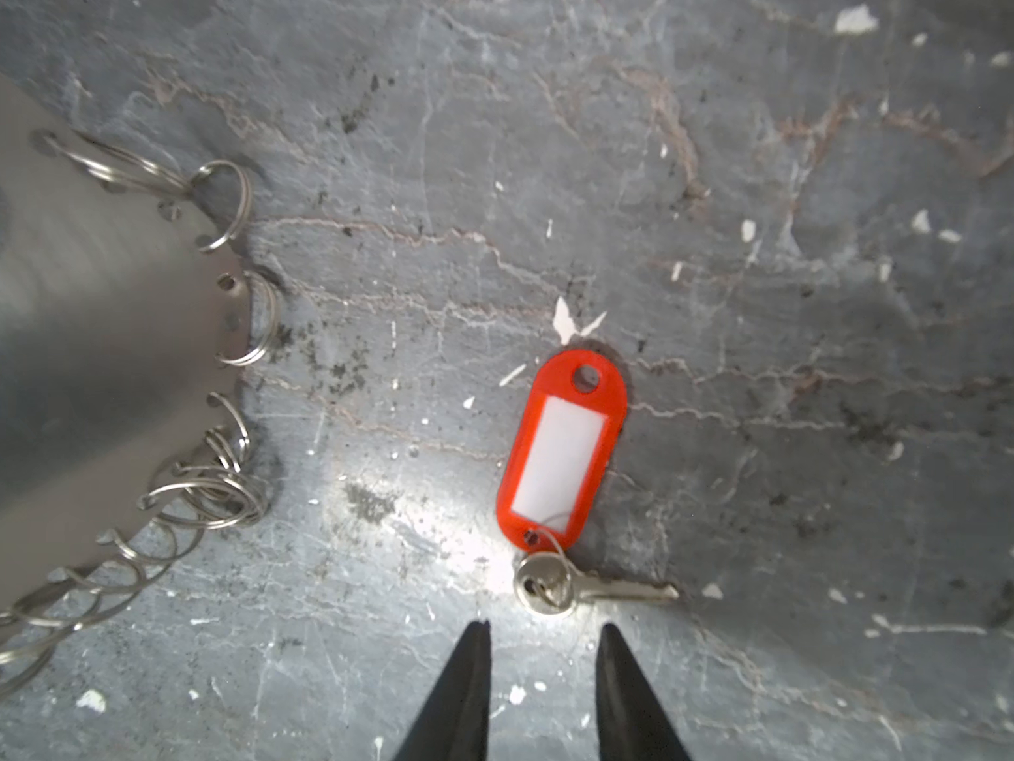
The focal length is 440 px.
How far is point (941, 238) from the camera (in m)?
0.085
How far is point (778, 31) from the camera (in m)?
0.085
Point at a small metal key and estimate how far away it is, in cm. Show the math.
Position in the image: (550, 585)
Edge pixels: (513, 583), (645, 583)
Size in the image = 645 − 513 = 132 px
Actual size ≈ 3.3 cm
Distance = focal length × actual size / size in the image = 440 × 3.3 / 132 = 11.0 cm
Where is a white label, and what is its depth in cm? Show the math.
Position in the image: (567, 433)
Edge pixels: (535, 523), (577, 404)
Size in the image = √((577 − 535)² + (523 − 404)²) = 126 px
Actual size ≈ 3.0 cm
Distance = focal length × actual size / size in the image = 440 × 3.0 / 126 = 10.5 cm
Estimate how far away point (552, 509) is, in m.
0.108
